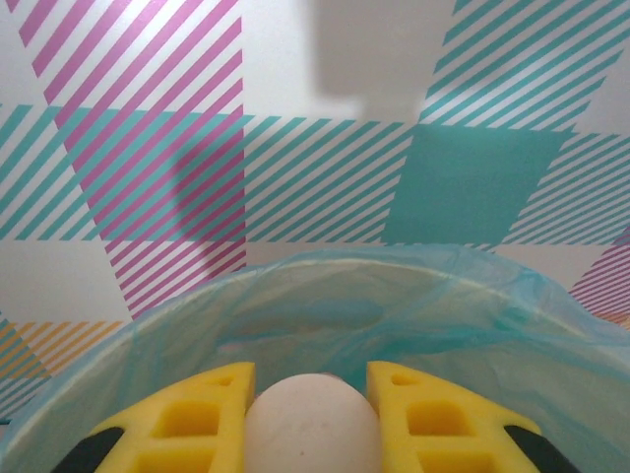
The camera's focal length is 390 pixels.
farther from camera: the point at column 23, row 343 or the point at column 405, row 83?

point at column 23, row 343

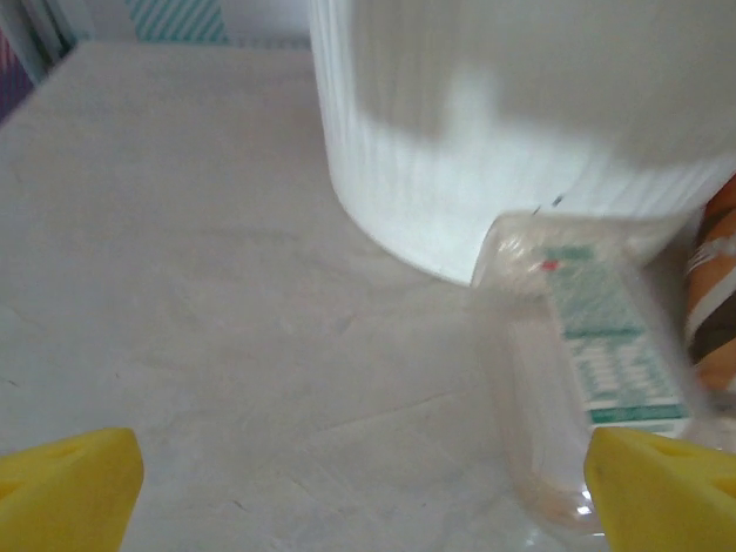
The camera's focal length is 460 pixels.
farther from camera: the point at column 282, row 478 or the point at column 214, row 54?

point at column 214, row 54

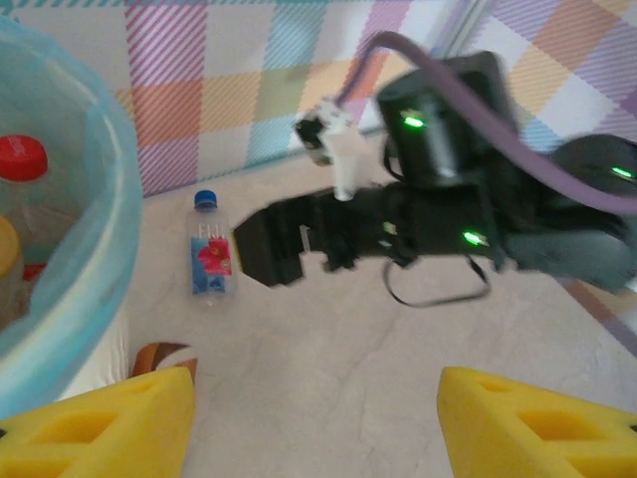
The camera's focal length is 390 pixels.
farther from camera: the point at column 426, row 353 or the point at column 74, row 123?

point at column 426, row 353

